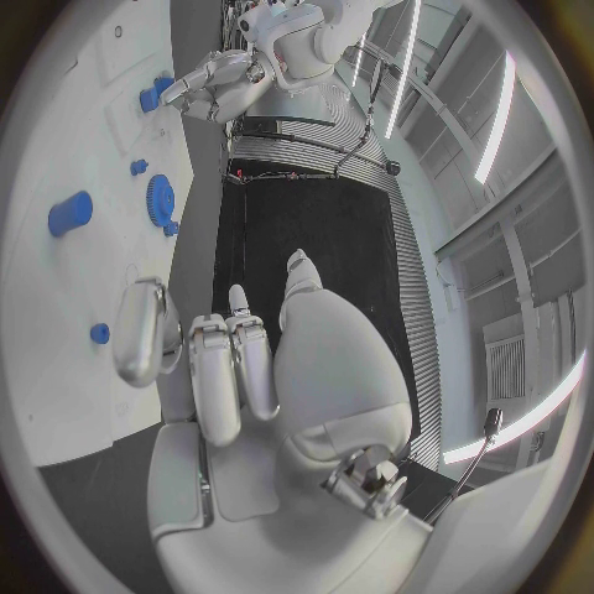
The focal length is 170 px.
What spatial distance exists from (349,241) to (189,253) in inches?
40.20

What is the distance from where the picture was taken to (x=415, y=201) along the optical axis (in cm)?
163.2

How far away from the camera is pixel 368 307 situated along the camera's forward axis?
108.8cm

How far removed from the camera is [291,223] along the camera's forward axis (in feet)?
3.314

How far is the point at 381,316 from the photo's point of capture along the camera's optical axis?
1.115 meters

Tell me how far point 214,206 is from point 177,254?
1.229 ft

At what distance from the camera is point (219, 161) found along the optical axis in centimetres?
57.4

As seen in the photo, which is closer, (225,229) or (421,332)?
(225,229)

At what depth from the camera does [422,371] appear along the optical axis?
1.126 meters

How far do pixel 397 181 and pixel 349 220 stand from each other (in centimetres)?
120.8

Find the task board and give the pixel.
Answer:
(74, 149)

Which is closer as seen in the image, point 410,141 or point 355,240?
point 355,240

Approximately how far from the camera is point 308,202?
1.062 m

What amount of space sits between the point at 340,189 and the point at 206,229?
1.048 metres

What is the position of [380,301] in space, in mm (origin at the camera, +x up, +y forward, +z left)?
(-27, 1130, -653)

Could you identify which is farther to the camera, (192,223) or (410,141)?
(410,141)

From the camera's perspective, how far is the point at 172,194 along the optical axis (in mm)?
200

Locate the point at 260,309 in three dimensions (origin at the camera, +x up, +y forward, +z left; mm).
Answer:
(-58, 910, 171)
